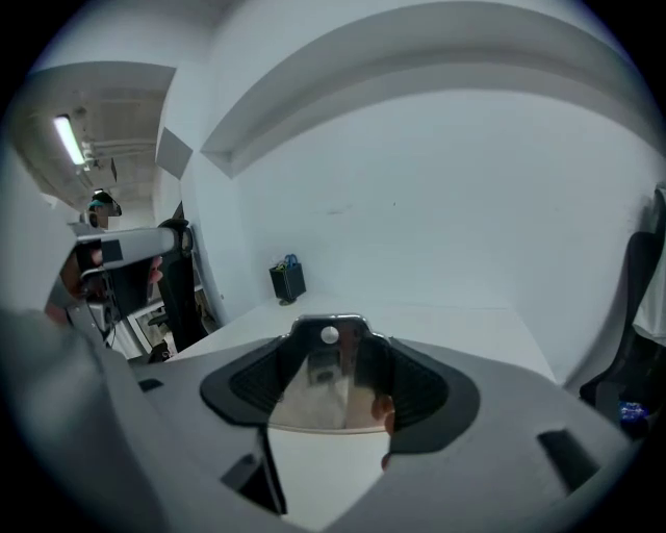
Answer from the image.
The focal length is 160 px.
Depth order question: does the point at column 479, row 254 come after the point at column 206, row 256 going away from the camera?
No.
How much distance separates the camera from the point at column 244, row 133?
From the lens, the point at column 244, row 133 is about 52.7 centimetres away.
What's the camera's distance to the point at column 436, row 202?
The camera is separated from the point at column 436, row 202 by 32.4 centimetres.
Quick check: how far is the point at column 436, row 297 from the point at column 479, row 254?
The point at column 436, row 297 and the point at column 479, row 254 are 15.7 centimetres apart.
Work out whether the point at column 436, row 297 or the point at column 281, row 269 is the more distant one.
Checking the point at column 436, row 297 against the point at column 281, row 269, the farther from the camera turns out to be the point at column 281, row 269.
